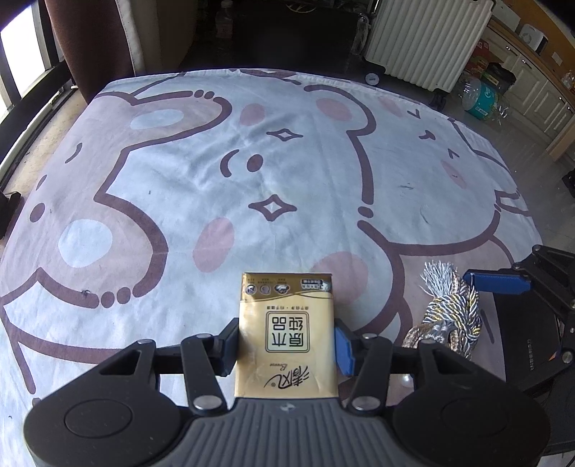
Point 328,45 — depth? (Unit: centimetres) 56.8 cm.
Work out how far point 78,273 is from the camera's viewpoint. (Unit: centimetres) 16.7 cm.
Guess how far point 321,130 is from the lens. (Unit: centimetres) 27.2 cm.
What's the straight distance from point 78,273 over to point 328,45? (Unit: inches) 31.3 in.
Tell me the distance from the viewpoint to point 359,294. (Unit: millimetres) 191 mm.
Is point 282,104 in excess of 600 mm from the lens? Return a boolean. False
